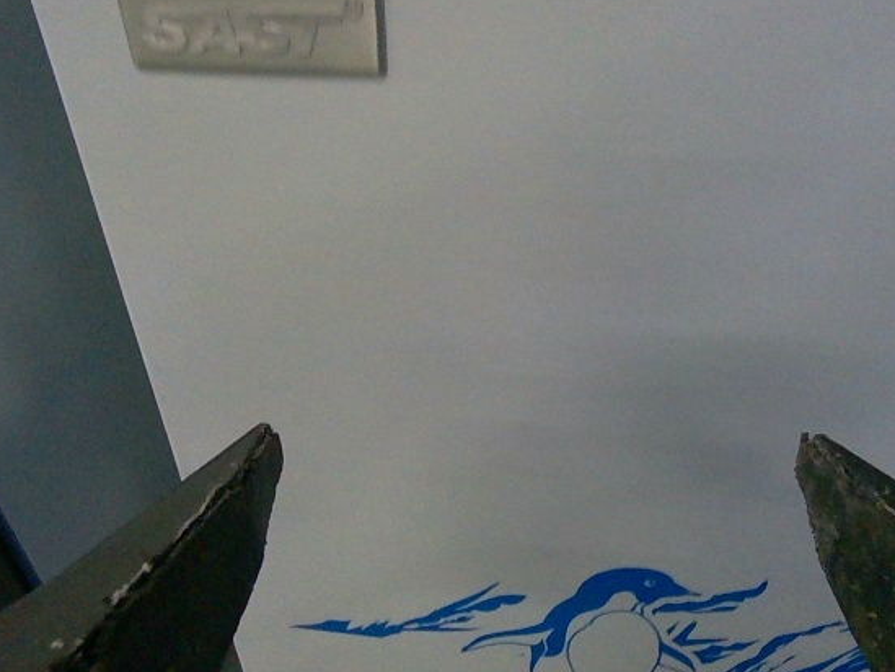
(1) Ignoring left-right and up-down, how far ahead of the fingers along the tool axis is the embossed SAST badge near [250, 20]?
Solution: roughly 12.9 cm
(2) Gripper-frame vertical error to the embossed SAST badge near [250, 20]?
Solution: 5.0 cm up
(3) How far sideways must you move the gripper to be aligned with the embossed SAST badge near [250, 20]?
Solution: 7.6 cm left
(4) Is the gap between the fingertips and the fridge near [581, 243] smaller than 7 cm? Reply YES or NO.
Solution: NO
